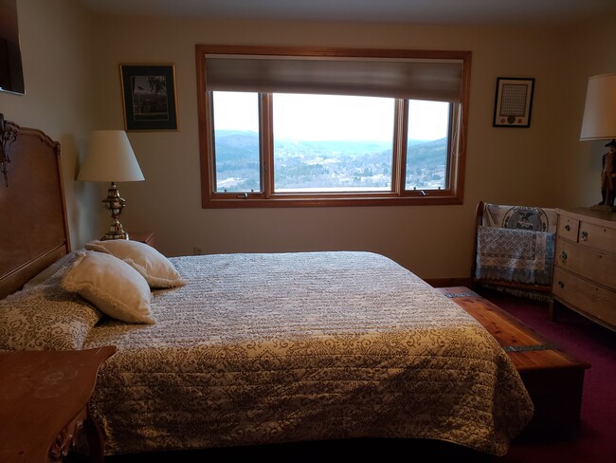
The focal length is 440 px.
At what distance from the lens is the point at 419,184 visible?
4.04 m

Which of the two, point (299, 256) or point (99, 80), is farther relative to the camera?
point (99, 80)

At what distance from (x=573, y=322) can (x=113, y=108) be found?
3936mm

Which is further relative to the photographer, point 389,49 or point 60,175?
point 389,49

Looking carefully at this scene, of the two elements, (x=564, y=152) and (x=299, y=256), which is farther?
(x=564, y=152)

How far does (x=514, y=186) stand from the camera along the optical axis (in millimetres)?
4023

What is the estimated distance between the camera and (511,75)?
3812 mm

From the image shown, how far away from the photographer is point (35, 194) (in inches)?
88.4

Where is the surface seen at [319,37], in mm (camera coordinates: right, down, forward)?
(97, -1590, 3584)

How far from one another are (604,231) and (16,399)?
3.05m

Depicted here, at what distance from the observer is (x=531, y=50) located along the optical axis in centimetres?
379

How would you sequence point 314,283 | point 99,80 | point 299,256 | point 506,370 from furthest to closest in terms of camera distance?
point 99,80, point 299,256, point 314,283, point 506,370

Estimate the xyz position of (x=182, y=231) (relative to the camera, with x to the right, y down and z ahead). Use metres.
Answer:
(-1.08, 0.00, 3.76)

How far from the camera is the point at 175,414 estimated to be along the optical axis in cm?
150

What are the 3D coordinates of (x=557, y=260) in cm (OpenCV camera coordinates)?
(182, 21, 319)

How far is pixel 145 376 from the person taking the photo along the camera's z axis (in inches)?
57.9

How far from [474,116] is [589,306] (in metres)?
1.86

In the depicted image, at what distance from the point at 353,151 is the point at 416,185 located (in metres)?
0.66

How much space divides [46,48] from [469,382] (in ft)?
9.35

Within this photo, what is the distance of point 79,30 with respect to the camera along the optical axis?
311 cm

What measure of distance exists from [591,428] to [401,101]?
2.79 metres

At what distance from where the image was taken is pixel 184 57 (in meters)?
3.49

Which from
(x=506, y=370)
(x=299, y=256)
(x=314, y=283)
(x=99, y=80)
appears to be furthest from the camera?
(x=99, y=80)
